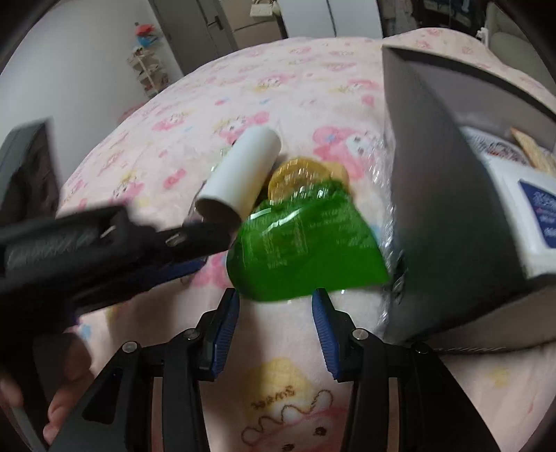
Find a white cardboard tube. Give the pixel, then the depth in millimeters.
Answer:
(244, 170), 158 millimeters

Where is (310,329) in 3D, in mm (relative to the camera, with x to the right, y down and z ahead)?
(20, 51, 111)

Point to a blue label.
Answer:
(542, 212)

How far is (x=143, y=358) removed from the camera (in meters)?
0.061

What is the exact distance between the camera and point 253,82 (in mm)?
401

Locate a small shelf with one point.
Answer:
[145, 69]

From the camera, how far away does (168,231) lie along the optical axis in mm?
87

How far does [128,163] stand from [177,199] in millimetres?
215

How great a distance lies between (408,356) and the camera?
0.064 metres

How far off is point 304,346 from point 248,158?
0.142 m

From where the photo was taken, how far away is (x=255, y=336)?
11.5 cm

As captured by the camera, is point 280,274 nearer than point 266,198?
Yes

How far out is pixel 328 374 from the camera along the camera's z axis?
0.094 m

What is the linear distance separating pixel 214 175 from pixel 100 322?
0.175 m

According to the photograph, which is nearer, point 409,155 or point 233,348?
point 409,155

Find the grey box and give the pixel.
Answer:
[434, 209]

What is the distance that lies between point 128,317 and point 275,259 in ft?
0.437

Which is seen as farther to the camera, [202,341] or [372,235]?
[372,235]

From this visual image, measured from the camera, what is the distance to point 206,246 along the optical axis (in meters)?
0.103

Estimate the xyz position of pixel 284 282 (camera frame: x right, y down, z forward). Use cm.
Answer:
(0.6, 2.6, 12.4)

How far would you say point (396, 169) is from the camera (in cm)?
12.3
